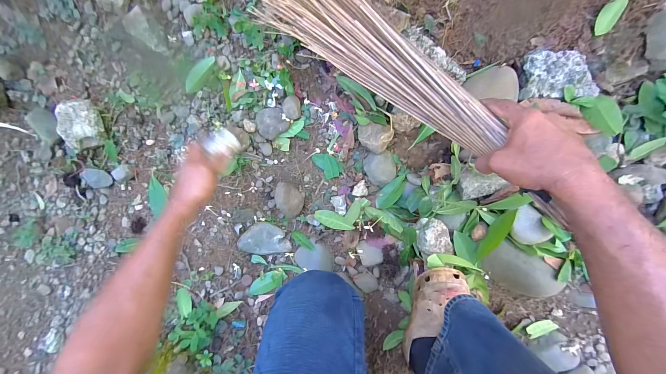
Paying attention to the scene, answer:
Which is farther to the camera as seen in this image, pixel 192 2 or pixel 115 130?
pixel 115 130

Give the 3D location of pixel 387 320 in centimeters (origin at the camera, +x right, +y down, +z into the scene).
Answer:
(12.0, 29.3, 61.7)

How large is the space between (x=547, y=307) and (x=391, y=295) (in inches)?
12.02

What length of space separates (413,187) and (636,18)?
473 mm

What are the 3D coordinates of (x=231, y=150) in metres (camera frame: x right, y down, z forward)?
(-0.167, -0.061, 0.459)

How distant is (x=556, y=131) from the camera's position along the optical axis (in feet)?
0.939

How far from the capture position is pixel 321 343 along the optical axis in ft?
1.265

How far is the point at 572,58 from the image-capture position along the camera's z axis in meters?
0.489

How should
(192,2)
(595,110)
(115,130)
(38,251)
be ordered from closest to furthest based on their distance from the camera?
(595,110), (192,2), (115,130), (38,251)

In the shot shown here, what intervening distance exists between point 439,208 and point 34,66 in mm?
1107

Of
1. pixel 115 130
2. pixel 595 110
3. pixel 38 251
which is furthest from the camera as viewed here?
pixel 38 251

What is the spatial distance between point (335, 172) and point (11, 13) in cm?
94.9

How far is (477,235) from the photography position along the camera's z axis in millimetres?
547

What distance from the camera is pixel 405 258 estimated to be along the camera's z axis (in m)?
0.571

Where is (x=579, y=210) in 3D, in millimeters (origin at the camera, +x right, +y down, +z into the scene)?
(223, 21, 253)

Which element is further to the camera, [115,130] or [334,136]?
[115,130]

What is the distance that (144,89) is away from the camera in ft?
2.210

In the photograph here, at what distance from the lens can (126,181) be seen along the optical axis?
70.4 cm

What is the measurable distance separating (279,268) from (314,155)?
27.1 cm

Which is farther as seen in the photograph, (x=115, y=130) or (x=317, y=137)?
(x=115, y=130)

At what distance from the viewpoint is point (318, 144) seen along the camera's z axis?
624mm

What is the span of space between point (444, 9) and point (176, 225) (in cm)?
59.2

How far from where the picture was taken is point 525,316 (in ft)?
1.872
